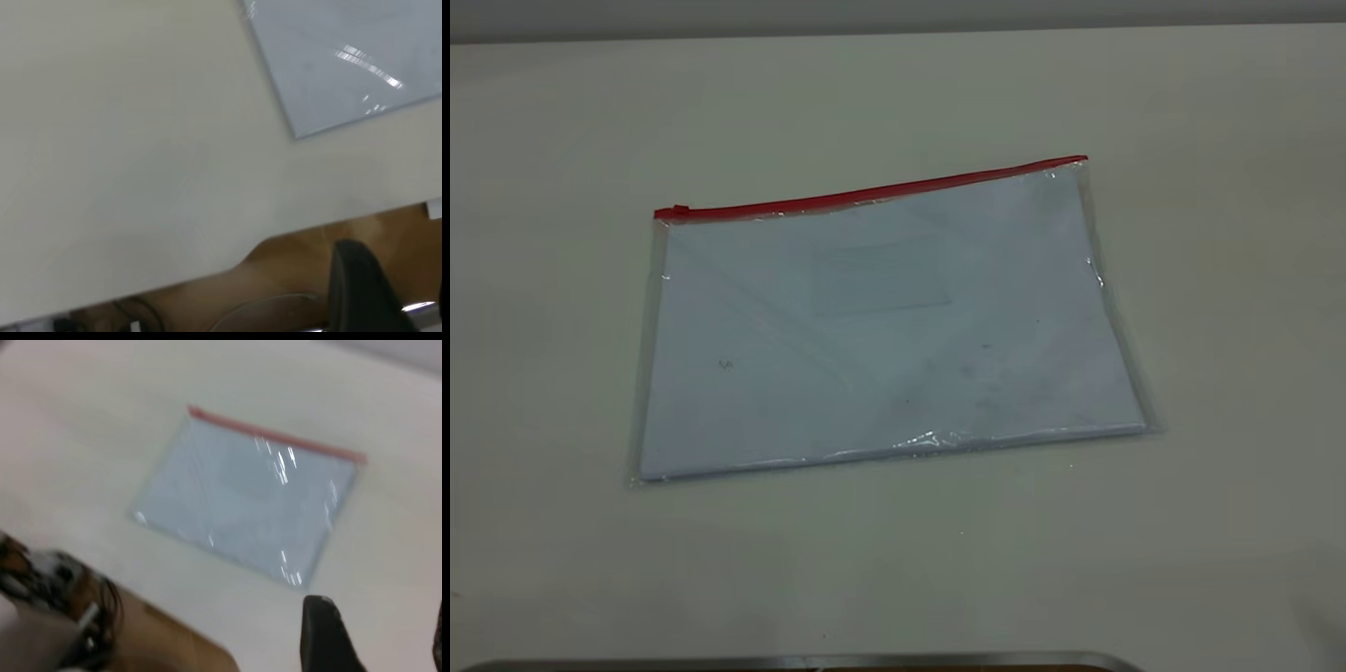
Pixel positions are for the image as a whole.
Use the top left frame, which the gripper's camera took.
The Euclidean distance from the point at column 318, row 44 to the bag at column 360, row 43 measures 5.4cm.
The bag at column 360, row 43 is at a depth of 58.2cm.
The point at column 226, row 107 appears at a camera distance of 54.8cm.
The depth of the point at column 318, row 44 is 57.6cm.
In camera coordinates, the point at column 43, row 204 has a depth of 50.6cm.
